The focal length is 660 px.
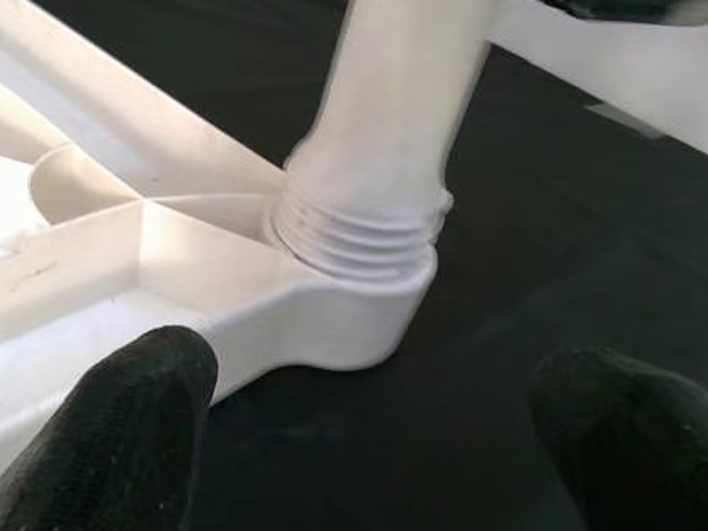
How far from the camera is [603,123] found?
58.9cm

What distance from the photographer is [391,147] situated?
0.675 ft

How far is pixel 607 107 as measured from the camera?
615 millimetres

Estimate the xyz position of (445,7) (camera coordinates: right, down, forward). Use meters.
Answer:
(0.025, -0.071, 0.181)

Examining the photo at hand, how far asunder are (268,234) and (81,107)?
14.6cm

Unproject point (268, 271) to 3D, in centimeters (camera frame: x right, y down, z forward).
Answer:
(-2.9, 0.2, 22.3)

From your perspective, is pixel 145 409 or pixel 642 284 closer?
pixel 145 409

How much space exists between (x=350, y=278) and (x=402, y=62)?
7.6cm

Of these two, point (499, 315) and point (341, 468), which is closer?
point (341, 468)

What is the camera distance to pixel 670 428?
75 millimetres

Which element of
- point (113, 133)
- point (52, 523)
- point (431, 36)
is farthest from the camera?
point (113, 133)

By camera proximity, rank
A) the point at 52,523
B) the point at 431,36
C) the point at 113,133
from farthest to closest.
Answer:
1. the point at 113,133
2. the point at 431,36
3. the point at 52,523

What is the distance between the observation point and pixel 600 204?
0.446m

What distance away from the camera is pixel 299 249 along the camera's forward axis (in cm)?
22.7

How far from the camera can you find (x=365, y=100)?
20.1 cm

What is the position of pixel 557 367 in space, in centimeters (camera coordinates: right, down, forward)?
(3.0, 1.5, 9.8)

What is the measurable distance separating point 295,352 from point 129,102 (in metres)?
0.147

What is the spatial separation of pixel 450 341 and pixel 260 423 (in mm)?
100

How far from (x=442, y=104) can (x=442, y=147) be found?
1.8cm

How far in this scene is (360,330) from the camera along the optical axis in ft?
0.801

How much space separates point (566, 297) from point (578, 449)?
0.874 feet

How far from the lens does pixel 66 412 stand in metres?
0.071

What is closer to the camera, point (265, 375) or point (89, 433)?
point (89, 433)
